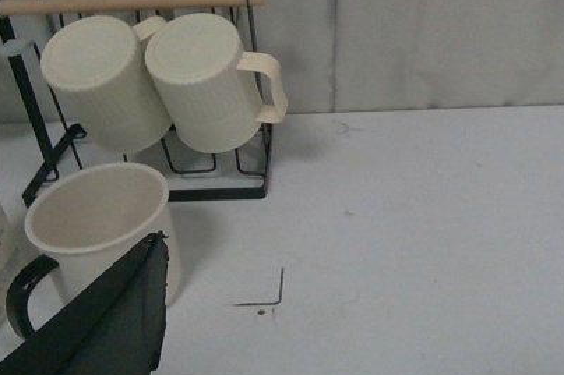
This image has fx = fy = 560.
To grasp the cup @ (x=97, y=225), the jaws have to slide left.
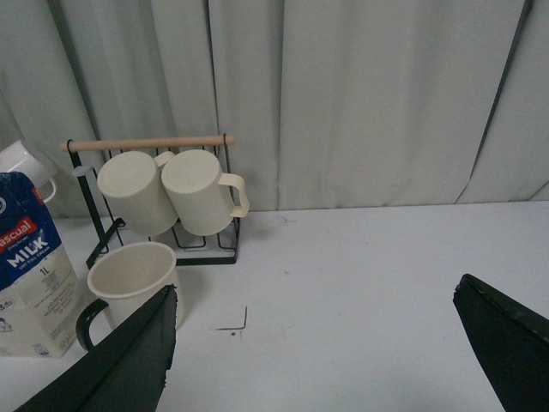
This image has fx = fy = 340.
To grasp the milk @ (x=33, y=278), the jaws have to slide left.
